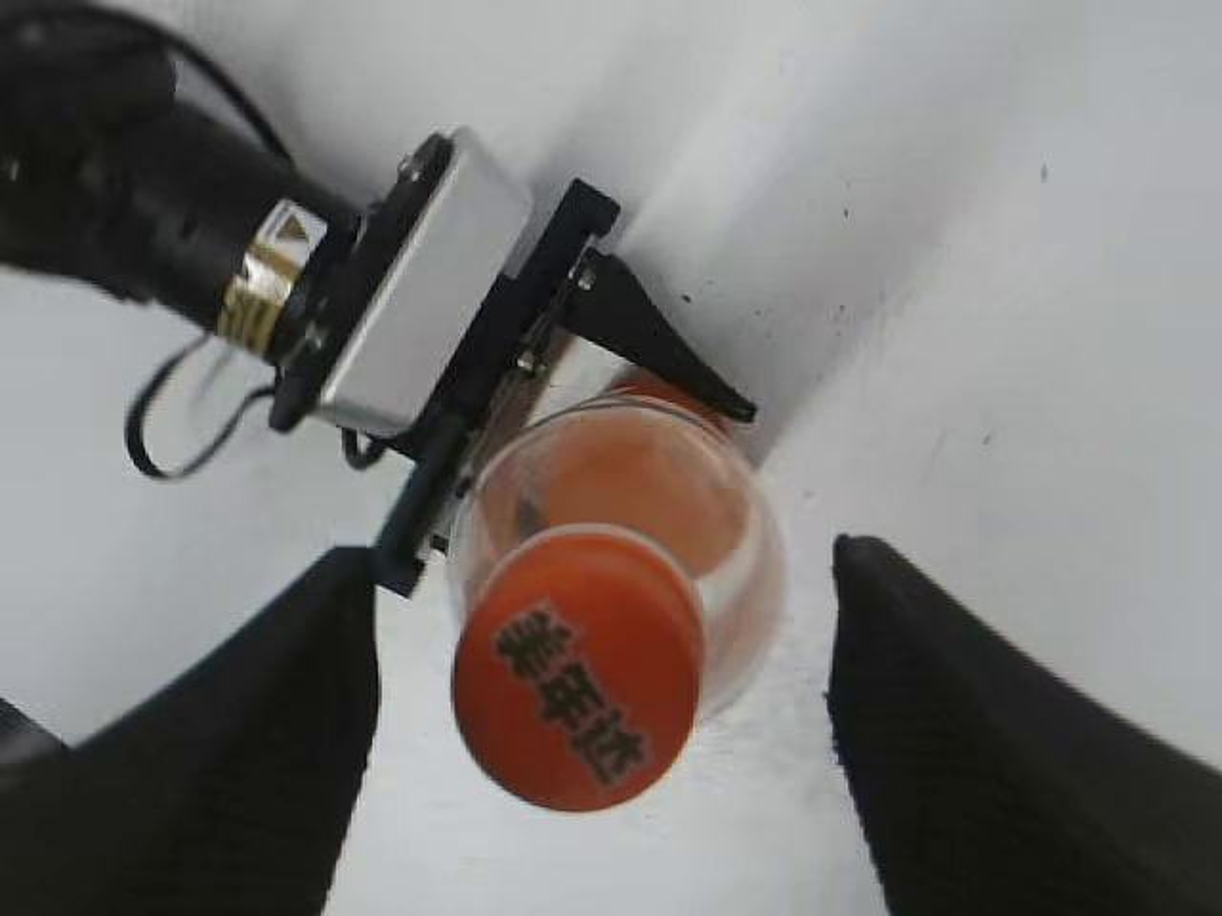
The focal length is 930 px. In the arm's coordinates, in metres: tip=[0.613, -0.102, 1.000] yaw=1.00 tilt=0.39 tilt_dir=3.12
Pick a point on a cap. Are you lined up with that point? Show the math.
Cap: pixel (575, 668)
Going straight down, the gripper lands at: (606, 618)
Error right in the image ~ -0.001 m
Error up in the image ~ -0.001 m
Image right, in the arm's axes = (cos(yaw), sin(yaw)) = (cos(1.00), sin(1.00)) = (0.540, 0.841)
Image up, in the arm's axes = (-sin(yaw), cos(yaw)) = (-0.841, 0.540)
Move = error right * image right + error up * image up = -0.001 * (0.540, 0.841) + (-0.001) * (-0.841, 0.540) = (0.000, -0.001) m
New position = tip + move = (0.613, -0.102) + (0.000, -0.001) = (0.613, -0.103) m
Length of the move = sqrt(0.000**2 + (-0.001)**2) = 0.001 m
Lined up (within 0.02 m)? 0.001 < 0.02, so yes
